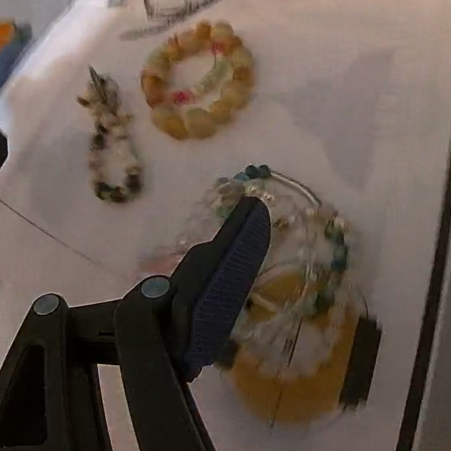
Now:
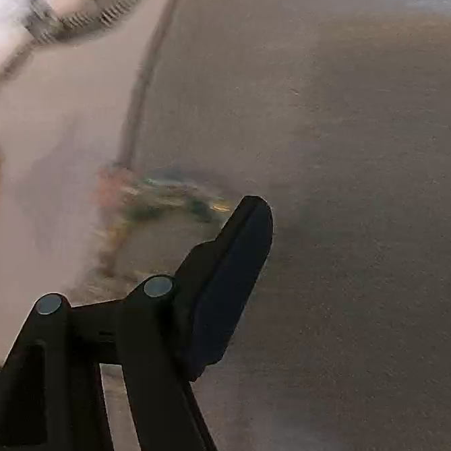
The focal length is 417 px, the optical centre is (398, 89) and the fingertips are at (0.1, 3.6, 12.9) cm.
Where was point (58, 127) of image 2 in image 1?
[347, 53]
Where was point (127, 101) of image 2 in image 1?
out of view
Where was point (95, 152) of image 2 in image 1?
[419, 90]
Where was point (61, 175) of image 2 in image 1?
[367, 101]
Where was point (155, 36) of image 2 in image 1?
out of view
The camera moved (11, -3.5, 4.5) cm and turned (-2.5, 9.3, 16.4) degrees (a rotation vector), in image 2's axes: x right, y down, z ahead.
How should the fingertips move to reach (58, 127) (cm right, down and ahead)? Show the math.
Same point in image 1: (347, 53)
Lens distortion: too large to triangulate
Depth by eye ≈ 15.7 cm
Right of the camera ≈ -17.1 cm
Down from the camera ≈ 1.9 cm
From the fingertips = (right, down, depth) - fingertips = (-17.1, 1.9, 15.7) - (0.1, 3.6, 12.9) = (-17.2, -1.7, 2.8) cm
Between the fingers? no
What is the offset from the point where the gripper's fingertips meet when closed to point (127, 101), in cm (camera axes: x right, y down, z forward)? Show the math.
Same point in image 1: out of view, so can't triangulate
Depth by eye ≈ 16.4 cm
Right of the camera ≈ -12.6 cm
Down from the camera ≈ 0.5 cm
From the fingertips = (right, down, depth) - fingertips = (-12.6, 0.5, 16.4) - (0.1, 3.6, 12.9) = (-12.7, -3.1, 3.5) cm
Between the fingers? no
